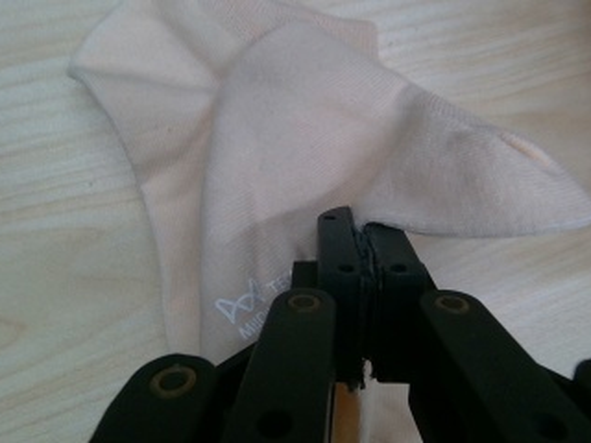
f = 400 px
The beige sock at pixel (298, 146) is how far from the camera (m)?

0.117

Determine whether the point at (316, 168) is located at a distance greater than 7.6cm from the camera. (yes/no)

Yes

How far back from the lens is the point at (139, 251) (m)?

0.132

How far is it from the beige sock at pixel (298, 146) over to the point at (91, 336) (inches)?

3.5

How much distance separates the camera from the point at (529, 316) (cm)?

13.6

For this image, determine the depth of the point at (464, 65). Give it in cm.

14.0

